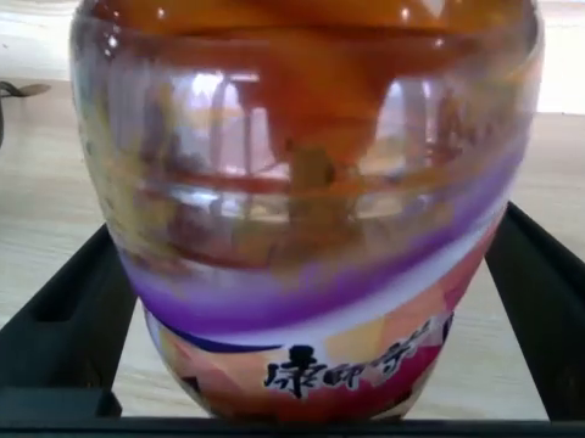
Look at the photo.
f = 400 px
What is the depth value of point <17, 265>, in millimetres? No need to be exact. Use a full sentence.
From the viewpoint of this photo, point <17, 265> is 269 mm away.

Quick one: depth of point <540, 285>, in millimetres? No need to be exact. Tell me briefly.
The distance between the lens and point <540, 285> is 89 mm.

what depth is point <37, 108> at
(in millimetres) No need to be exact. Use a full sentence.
Relative to the camera, point <37, 108> sits at a depth of 472 mm.

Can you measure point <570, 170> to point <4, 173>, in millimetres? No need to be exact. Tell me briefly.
distance from point <570, 170> to point <4, 173> is roughly 493 mm

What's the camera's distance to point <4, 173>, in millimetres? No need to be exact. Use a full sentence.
Relative to the camera, point <4, 173> sits at a depth of 360 mm.

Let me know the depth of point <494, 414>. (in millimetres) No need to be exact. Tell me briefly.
The distance from the camera to point <494, 414> is 189 mm.

